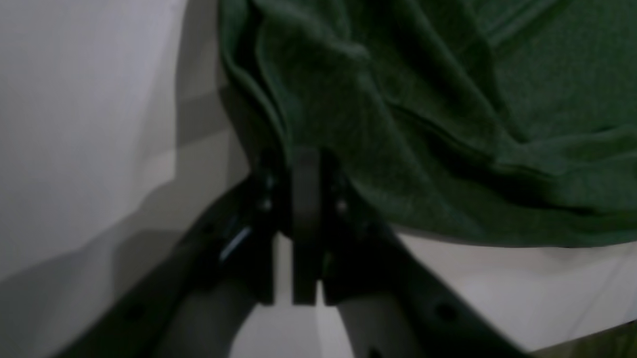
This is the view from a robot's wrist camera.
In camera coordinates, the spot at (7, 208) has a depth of 96 millimeters.
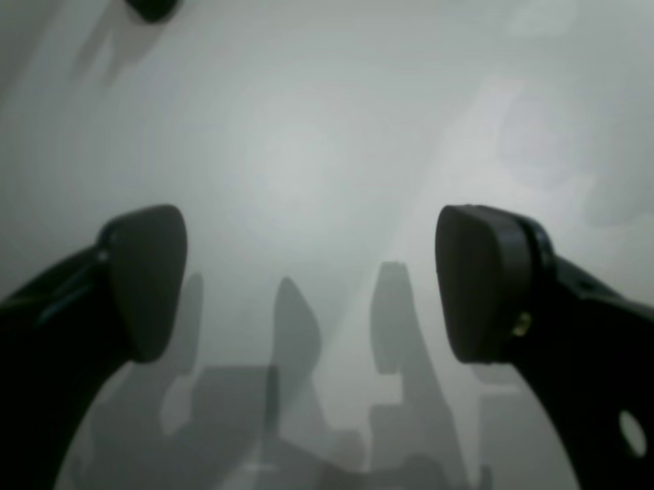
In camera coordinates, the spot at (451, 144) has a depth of 166 millimeters.
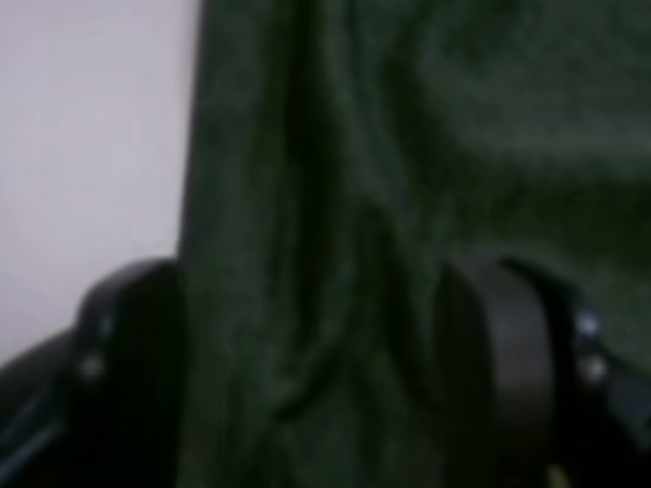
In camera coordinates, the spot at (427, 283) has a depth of 158 millimeters.
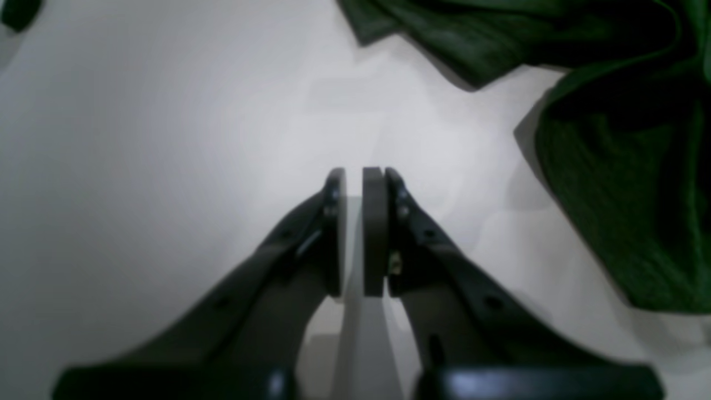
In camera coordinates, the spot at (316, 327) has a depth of 134 millimeters.
